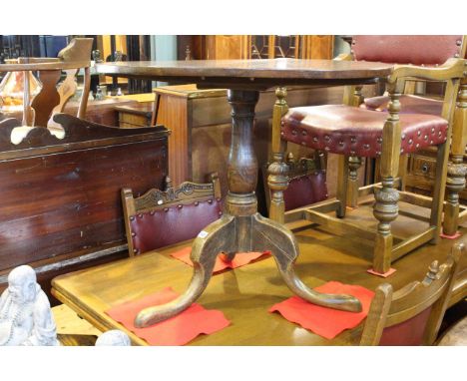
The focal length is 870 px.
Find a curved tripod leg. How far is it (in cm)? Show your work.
Pixel: (201, 269)
Endpoints: (142, 327), (233, 217)
Apparent size = sqrt((233 - 142)^2 + (327 - 217)^2) = 143 px
Physical size ≈ 40.5 cm
Distance = focal length * physical size / apparent size = 870 * 40.5 / 143 = 246.4 cm
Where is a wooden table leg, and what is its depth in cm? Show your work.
Pixel: (242, 225)
Endpoints: (187, 307), (250, 92)
Apparent size = sqrt((250 - 187)^2 + (307 - 92)^2) = 224 px
Physical size ≈ 64.4 cm
Distance = focal length * physical size / apparent size = 870 * 64.4 / 224 = 250.1 cm
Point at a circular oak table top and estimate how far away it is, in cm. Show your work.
Pixel: (251, 72)
Endpoints: (96, 70), (389, 72)
Apparent size = sqrt((389 - 96)^2 + (72 - 70)^2) = 293 px
Physical size ≈ 72.7 cm
Distance = focal length * physical size / apparent size = 870 * 72.7 / 293 = 215.9 cm
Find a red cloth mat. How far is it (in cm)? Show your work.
Pixel: (172, 325)
Endpoints: (106, 312), (228, 325)
Apparent size = sqrt((228 - 106)^2 + (325 - 312)^2) = 123 px
Physical size ≈ 33.9 cm
Distance = focal length * physical size / apparent size = 870 * 33.9 / 123 = 239.8 cm
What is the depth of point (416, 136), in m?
2.771
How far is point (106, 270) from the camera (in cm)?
274.9
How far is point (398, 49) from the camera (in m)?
3.201
